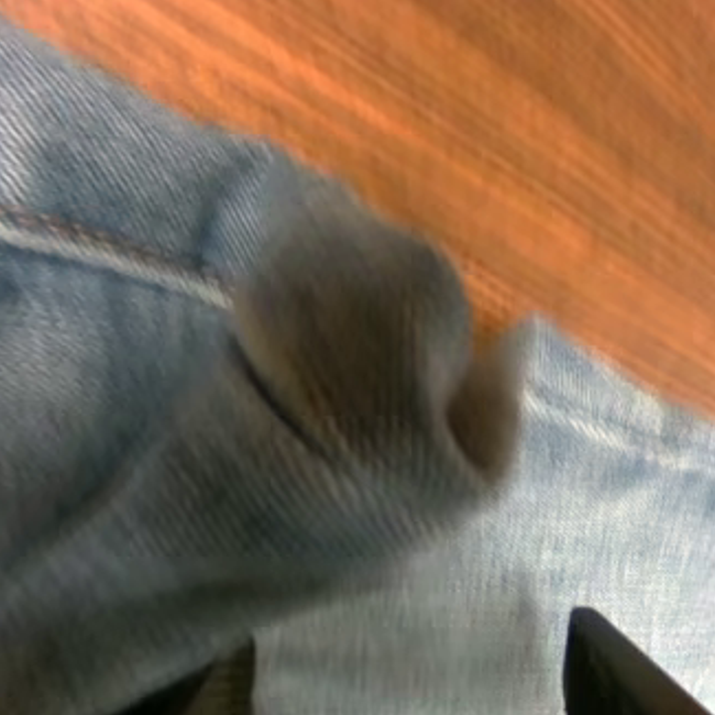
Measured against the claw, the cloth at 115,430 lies left.
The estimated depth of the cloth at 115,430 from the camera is 9.0 centimetres.
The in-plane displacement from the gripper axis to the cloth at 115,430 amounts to 3.7 centimetres to the left and 2.8 centimetres up.
